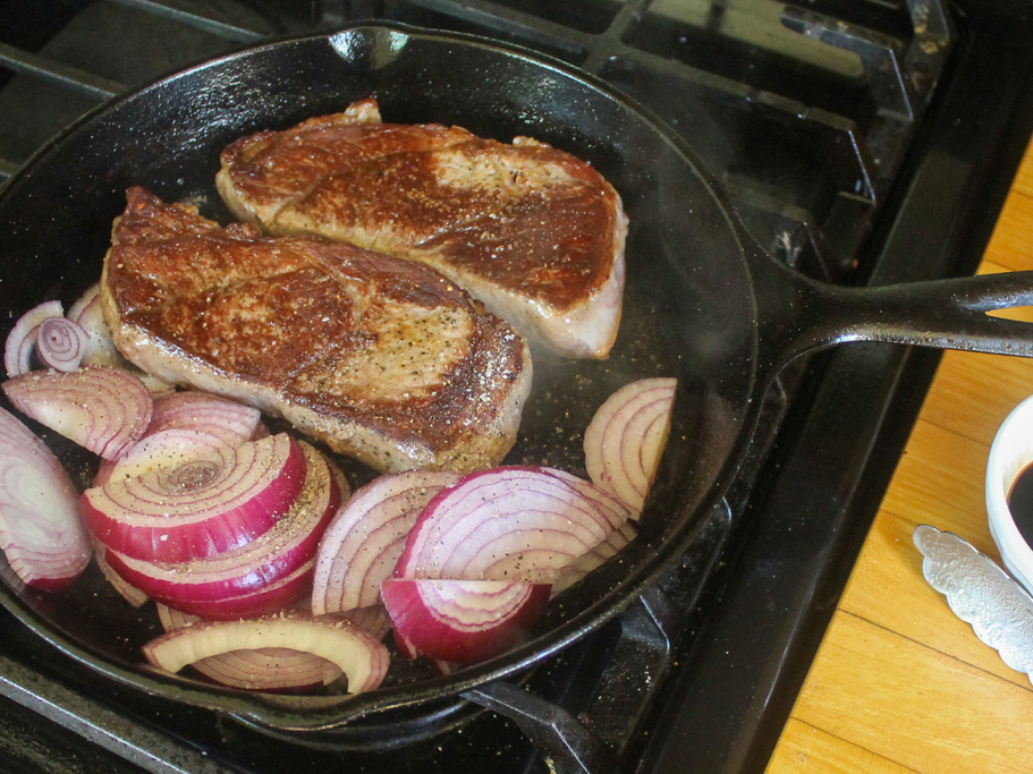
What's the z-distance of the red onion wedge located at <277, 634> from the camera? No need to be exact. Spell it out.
forty-eight centimetres

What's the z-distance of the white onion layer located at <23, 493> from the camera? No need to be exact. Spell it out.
forty-nine centimetres

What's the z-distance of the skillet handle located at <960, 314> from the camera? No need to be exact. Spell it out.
forty-seven centimetres

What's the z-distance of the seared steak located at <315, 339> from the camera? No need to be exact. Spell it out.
fifty-four centimetres

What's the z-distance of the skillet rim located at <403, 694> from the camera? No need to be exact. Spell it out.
forty-two centimetres

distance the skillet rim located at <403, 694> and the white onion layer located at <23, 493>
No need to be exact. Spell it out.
seventeen centimetres

